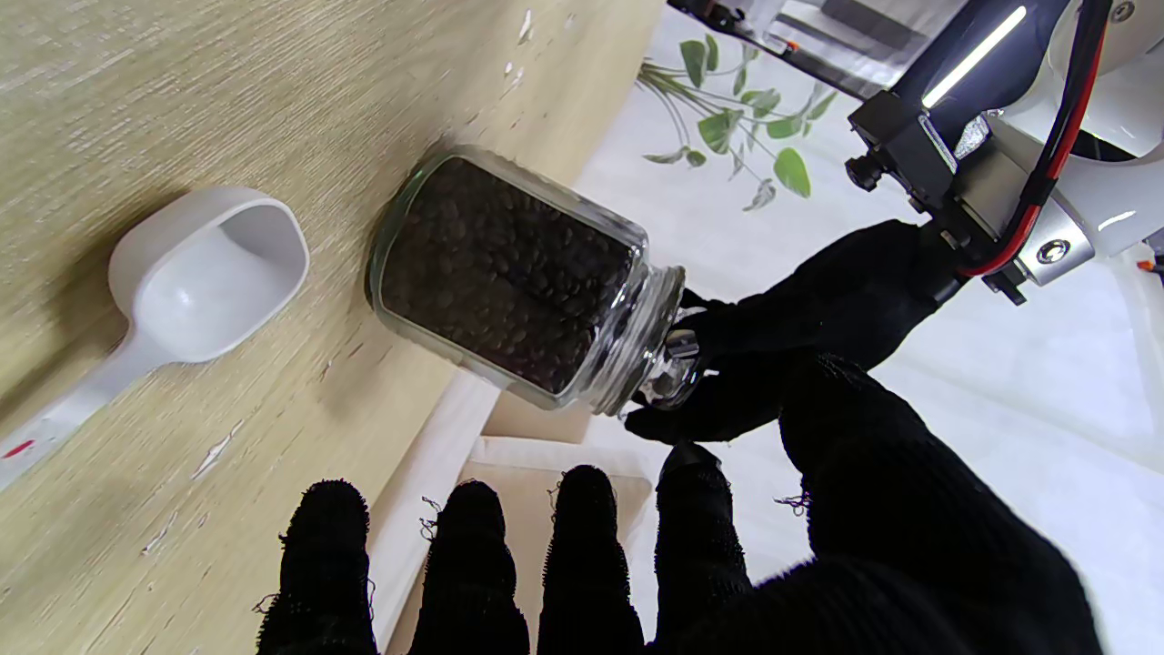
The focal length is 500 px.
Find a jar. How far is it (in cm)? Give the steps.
Pixel: (515, 280)
Opposite edges: (496, 384), (589, 201)
Span in pixels = √((589 - 496)² + (384 - 201)²) = 205 px
True span ≈ 10.8 cm
Distance = focal length · true span / span in pixels = 500 · 10.8 / 205 = 26.3 cm
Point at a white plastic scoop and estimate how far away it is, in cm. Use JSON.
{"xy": [207, 265], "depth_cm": 13.0}
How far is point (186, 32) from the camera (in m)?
0.108
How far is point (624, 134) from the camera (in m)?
0.942
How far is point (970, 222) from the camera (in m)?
0.213
